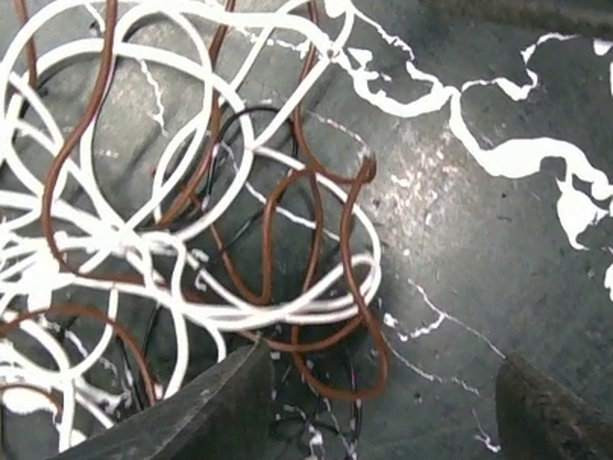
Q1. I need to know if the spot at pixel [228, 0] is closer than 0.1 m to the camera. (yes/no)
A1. No

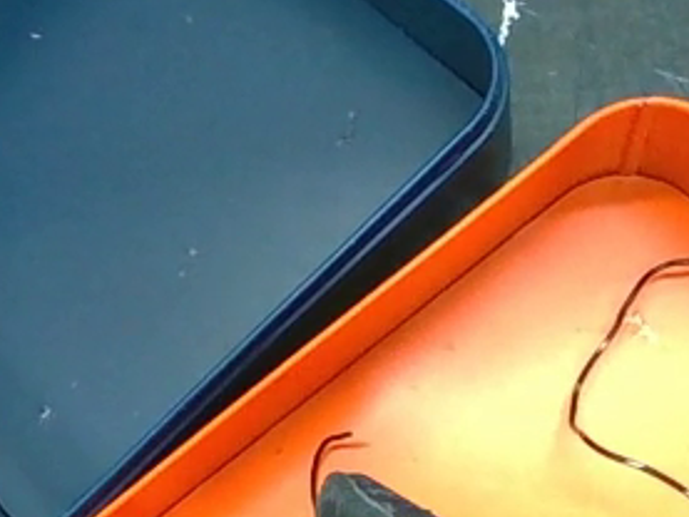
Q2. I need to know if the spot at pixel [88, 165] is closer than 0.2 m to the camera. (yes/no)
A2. No

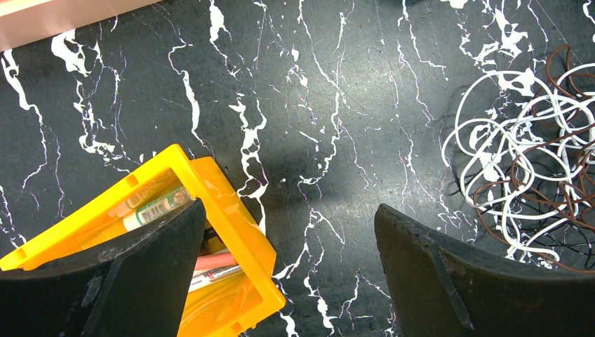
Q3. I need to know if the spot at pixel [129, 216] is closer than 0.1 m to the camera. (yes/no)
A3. No

